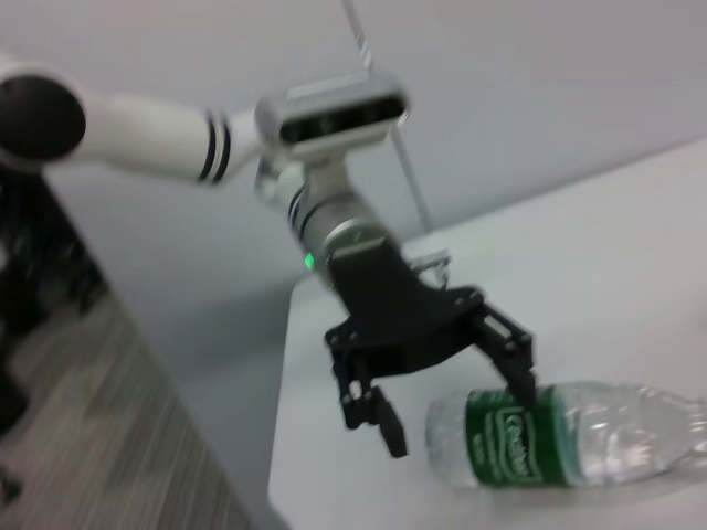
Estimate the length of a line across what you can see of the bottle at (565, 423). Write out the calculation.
Actual size ~ 5.8 cm
Opposite edges: (564, 384), (567, 486)
Size in pixels = sqrt((567 - 564)**2 + (486 - 384)**2) = 102 px
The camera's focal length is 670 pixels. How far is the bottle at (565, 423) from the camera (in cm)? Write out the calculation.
Depth = focal length * actual size / size in pixels = 670 * 5.8 / 102 = 38.1 cm
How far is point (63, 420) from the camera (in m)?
2.254
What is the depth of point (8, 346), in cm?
315.1
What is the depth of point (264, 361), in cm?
92.6
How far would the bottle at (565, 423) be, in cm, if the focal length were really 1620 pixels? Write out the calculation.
Depth = focal length * actual size / size in pixels = 1620 * 5.8 / 102 = 92.1 cm
